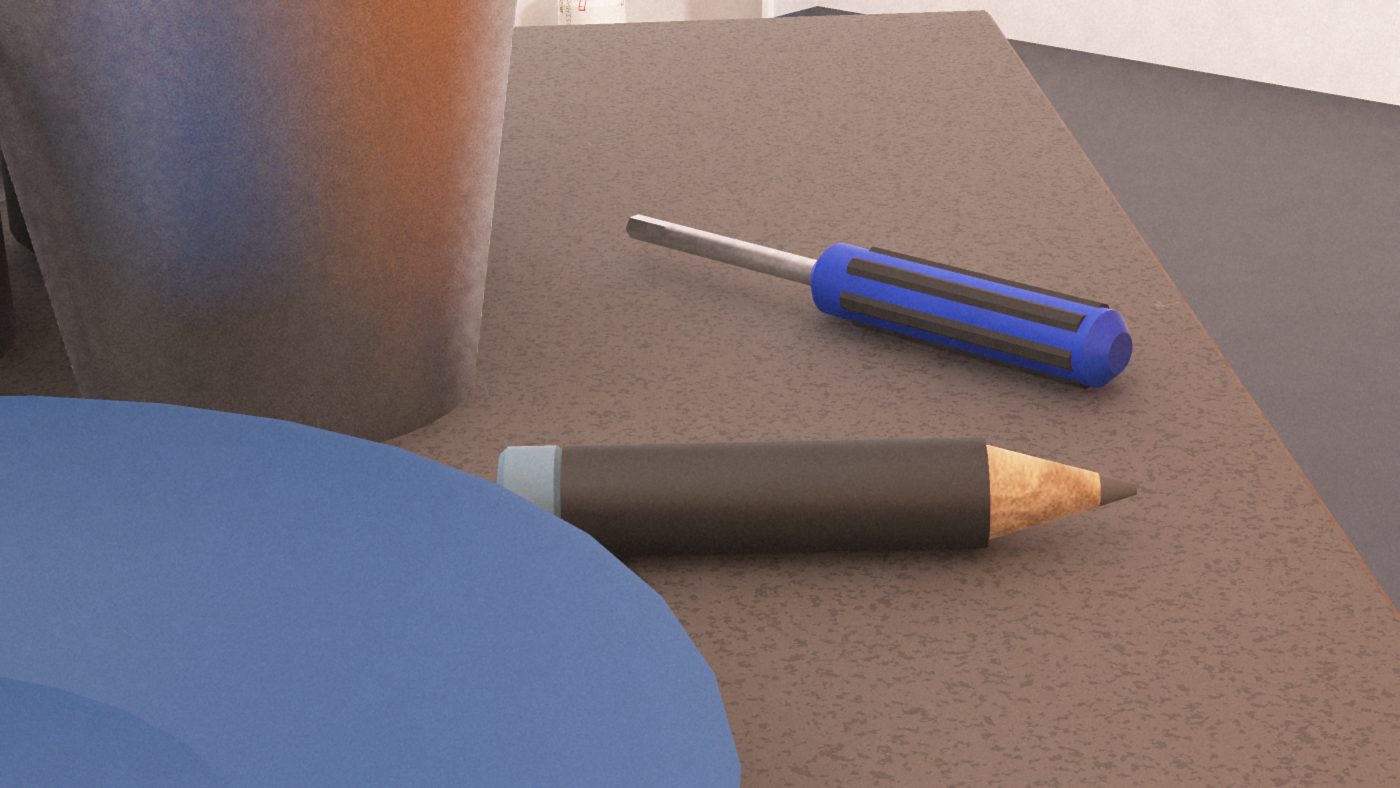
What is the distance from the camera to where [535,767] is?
0.252 m

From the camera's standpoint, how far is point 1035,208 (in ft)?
1.586

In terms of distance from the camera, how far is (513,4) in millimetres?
373

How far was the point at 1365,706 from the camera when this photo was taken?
28.9 cm

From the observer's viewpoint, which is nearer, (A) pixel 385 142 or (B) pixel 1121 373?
(A) pixel 385 142

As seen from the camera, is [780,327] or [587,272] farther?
[587,272]

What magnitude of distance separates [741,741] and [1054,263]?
188 mm

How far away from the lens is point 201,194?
13.68 inches

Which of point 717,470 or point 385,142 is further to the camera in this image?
point 385,142

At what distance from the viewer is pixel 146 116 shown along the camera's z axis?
34.2cm

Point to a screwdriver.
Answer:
(934,304)

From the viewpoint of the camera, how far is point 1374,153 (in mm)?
3320

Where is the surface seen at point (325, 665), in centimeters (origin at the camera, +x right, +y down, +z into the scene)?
(-4.5, 3.2, 28.5)

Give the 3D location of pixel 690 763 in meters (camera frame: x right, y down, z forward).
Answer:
(-0.001, 0.037, 0.240)

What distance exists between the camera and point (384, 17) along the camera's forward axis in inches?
13.50

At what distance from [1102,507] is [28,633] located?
0.150m

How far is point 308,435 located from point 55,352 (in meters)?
0.115

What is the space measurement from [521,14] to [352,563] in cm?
205.2
